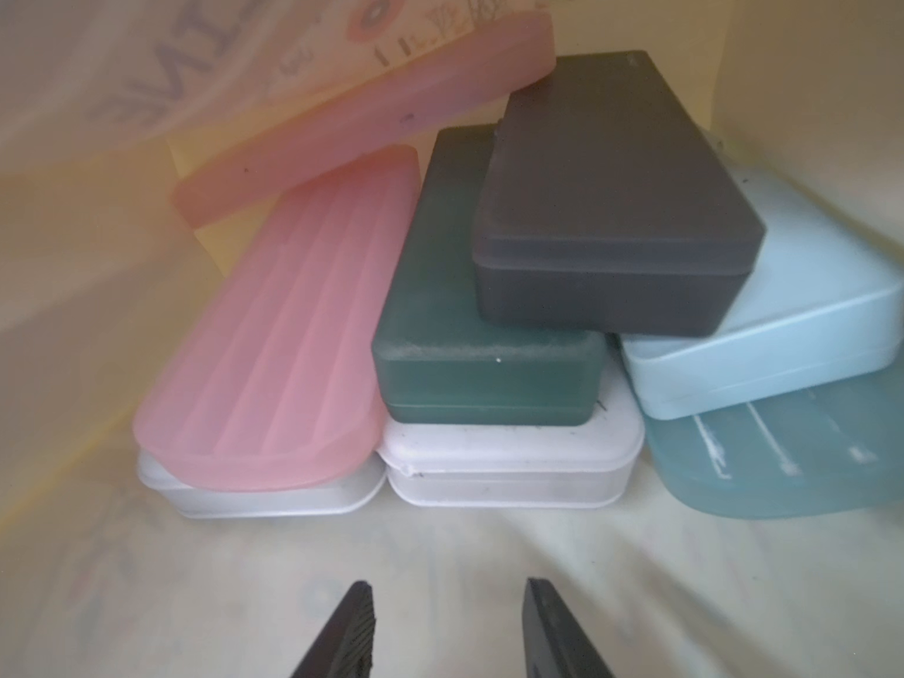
[request] Tell me the sideways offset of the pink case at pixel (280, 340) relative to the end effector. Report lengths in cm. Return JSON. Count left as positive.
[reply] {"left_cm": 6.9}
[request] How far are the pincers' tips from the dark green case at pixel (473, 340), in cm? Return JSON.
[reply] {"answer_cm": 6.5}
[request] Looking at the gripper, is the pale blue case at pixel (765, 316) off to its left or its right? Return JSON.
[reply] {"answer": "right"}
[request] How much space is there between your fingertips and the dark grey case at pixel (614, 199), in cm? Return JSON.
[reply] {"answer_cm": 11.0}
[request] How far should the fingers shift up or down, in the wrist frame, to be in line with the pink case at pixel (280, 340), in cm? Return JSON. Count down as positive.
[reply] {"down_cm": -2.6}
[request] Up or down, in the image from the gripper's camera, to point the fingers at the pale blue case at pixel (765, 316)? Return JSON.
[reply] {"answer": "up"}
[request] What distance along the pointing axis separates the jaws from the pink case at pixel (280, 340), in cm? Return JSON.
[reply] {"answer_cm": 8.5}
